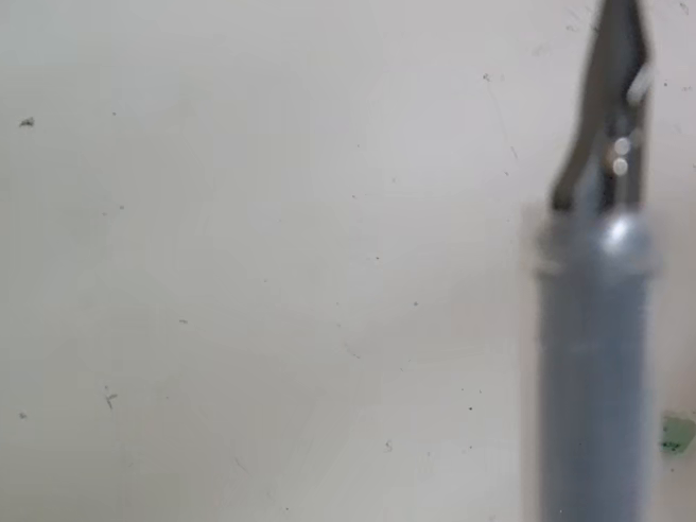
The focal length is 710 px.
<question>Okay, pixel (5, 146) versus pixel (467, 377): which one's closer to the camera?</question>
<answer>pixel (467, 377)</answer>
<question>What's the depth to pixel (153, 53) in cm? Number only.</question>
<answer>42.5</answer>
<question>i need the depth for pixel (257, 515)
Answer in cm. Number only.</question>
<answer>29.8</answer>
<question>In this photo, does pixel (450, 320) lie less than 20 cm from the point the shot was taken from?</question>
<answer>nope</answer>
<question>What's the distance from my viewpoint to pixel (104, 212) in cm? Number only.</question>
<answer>37.1</answer>
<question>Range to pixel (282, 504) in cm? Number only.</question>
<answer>30.0</answer>
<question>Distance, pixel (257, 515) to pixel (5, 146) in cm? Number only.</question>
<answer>19.3</answer>
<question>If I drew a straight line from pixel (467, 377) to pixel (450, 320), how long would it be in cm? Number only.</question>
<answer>2.9</answer>
